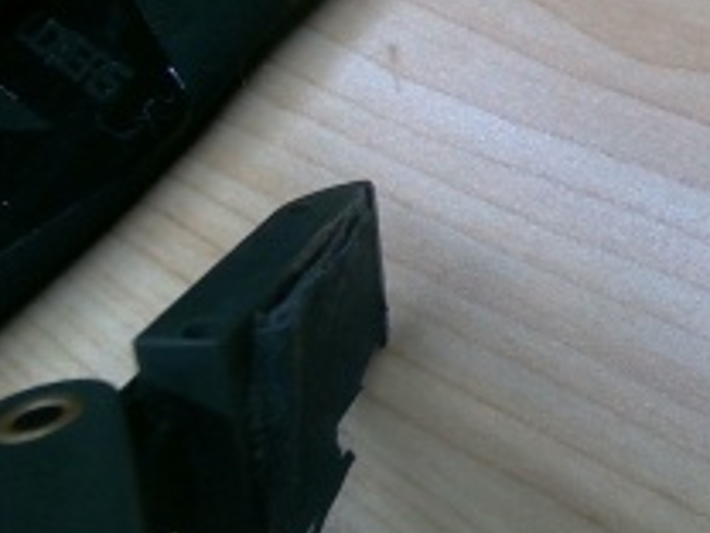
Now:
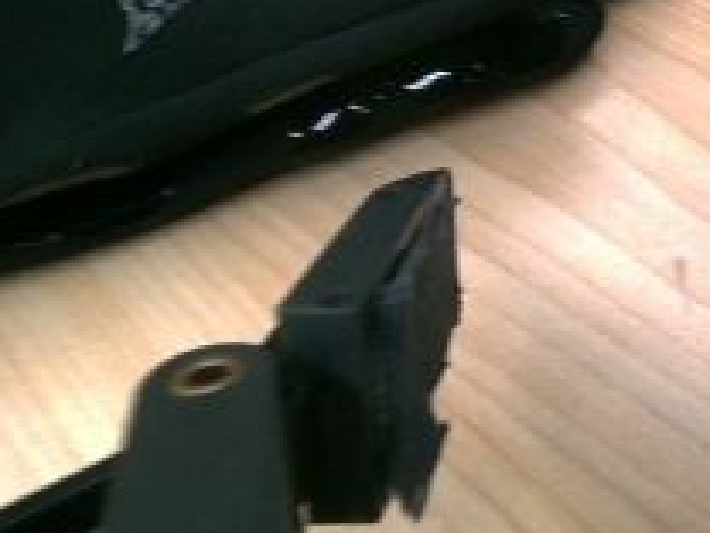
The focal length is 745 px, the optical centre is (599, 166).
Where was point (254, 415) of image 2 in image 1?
on the gripper
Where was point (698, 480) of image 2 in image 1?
[400, 237]
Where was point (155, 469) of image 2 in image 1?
on the gripper
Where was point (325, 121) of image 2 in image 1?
moved
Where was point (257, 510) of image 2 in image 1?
on the gripper
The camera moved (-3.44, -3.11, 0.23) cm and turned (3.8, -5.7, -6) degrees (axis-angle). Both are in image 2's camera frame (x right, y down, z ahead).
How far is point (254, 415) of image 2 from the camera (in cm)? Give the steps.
Same point in image 1: it moves with the camera, so can't triangulate
Depth by eye ≈ 5.8 cm
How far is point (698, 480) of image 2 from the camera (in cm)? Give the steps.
Same point in image 1: (400, 237)
Lens distortion: small
With the camera's turn undone = (400, 237) rotated by (-3.8, 5.7, 6) degrees = (468, 268)
Shift in x = 468 - 698 = -230 px
Pixels from centre = 468 - 599 = -131 px
Depth = (focal length * move right - pixels from centre * move ahead) / shift = (745 * (-3.44) - (-131) * 0.23) / (-230) = (-2562.8 - (-30.13)) / (-230) = -2532.67 / (-230) = 11.0 cm
